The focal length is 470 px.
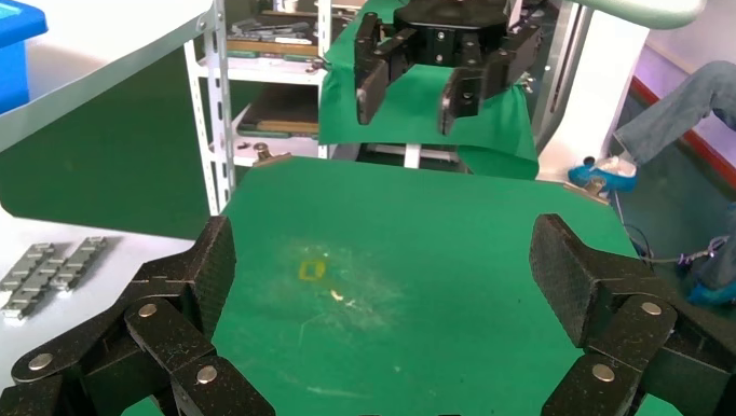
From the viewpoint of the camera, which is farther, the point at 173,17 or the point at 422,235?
the point at 422,235

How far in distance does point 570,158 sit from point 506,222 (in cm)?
148.6

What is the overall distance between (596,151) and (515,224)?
4.821 ft

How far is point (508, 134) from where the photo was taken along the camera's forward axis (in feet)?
4.167

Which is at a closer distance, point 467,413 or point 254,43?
point 467,413

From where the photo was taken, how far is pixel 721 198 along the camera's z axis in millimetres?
2361

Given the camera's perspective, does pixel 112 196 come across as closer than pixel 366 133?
No

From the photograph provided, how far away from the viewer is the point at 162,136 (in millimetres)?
2304

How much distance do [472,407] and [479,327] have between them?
101 millimetres

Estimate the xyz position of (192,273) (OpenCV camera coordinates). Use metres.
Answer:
(-0.046, 0.017, 0.122)

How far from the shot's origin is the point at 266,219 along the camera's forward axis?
0.647 metres

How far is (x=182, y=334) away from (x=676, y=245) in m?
2.358

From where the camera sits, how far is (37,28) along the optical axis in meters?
0.286

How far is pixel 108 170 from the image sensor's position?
80.31 inches

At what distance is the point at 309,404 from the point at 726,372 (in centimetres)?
38.8

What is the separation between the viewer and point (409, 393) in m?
0.452

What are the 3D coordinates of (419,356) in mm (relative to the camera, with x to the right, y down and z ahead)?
(52, 153, 488)

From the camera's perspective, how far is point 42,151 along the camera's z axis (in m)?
2.119

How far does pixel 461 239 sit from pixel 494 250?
46 mm

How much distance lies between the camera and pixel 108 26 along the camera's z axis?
47.0 cm

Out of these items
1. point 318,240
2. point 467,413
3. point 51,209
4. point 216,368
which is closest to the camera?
point 216,368

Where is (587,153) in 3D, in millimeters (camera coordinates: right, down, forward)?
(904, -225, 1963)

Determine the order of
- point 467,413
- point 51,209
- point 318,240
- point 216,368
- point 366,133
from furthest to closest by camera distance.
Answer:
point 51,209, point 366,133, point 318,240, point 467,413, point 216,368
